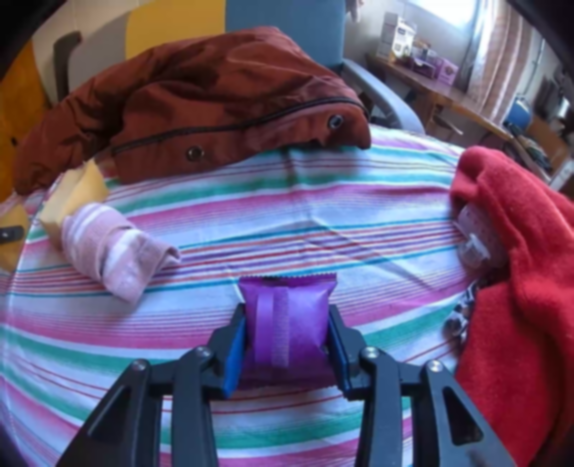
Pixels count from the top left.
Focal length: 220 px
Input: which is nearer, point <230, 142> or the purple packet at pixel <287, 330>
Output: I'd say the purple packet at pixel <287, 330>.
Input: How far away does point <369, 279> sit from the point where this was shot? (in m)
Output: Point <369, 279> sits about 0.137 m away.
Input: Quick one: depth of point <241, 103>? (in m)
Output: Roughly 0.173 m.
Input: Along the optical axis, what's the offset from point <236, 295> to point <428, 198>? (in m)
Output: Point <428, 198> is 0.049 m farther back.
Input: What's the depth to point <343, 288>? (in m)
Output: Looks like 0.134 m.
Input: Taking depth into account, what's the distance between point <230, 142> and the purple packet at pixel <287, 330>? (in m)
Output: Best guess: 0.161 m.
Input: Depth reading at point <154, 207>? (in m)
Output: Roughly 0.161 m.
